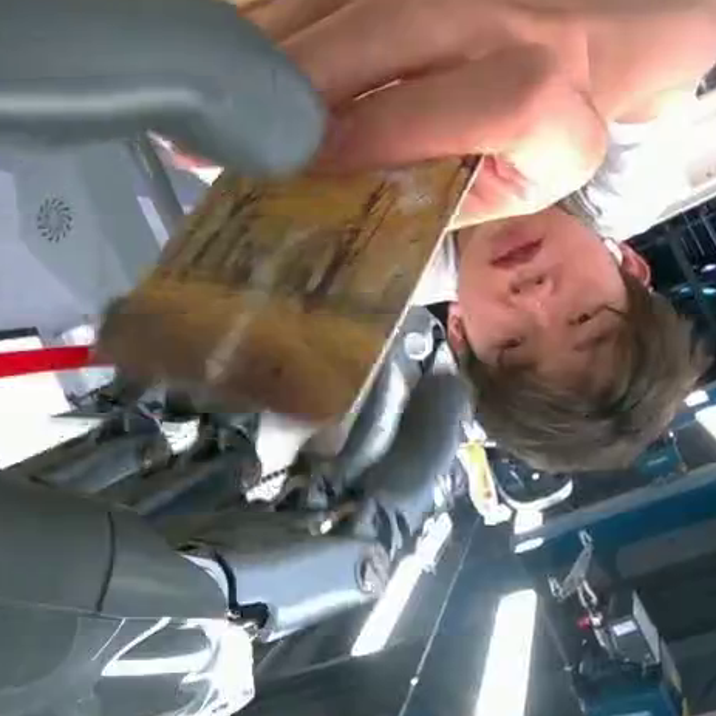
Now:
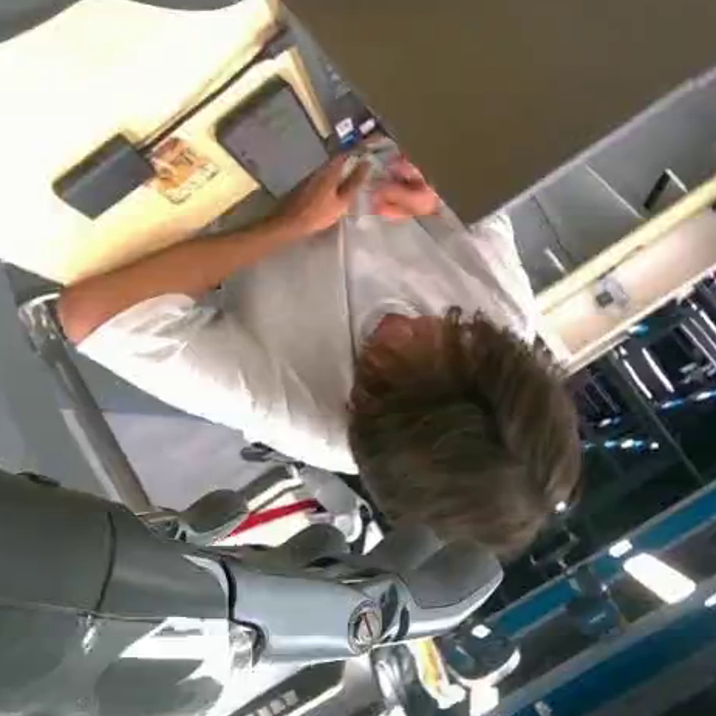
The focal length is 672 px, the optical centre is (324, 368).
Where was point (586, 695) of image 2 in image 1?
[629, 529]
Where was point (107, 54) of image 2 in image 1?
out of view
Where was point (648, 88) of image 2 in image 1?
out of view
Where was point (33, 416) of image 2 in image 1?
[109, 203]
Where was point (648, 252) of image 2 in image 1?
out of view
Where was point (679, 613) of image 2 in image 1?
out of view
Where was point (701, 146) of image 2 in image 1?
out of view
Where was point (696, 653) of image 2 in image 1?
out of view
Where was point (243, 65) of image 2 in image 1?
out of view
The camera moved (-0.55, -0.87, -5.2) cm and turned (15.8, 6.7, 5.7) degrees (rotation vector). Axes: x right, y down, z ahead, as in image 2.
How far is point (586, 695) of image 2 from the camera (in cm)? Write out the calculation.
Same point in image 1: (629, 529)
Lens distortion: small
Corrected for the turn = (629, 529) rotated by (-15.8, -6.7, -5.7) degrees = (589, 700)
Parallax in y = 700 - 695 = 5 px, too small to triangulate
Depth ≈ 366.0 cm
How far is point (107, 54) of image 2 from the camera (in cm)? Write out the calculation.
Same point in image 1: out of view, so can't triangulate
Depth ≈ 43.6 cm
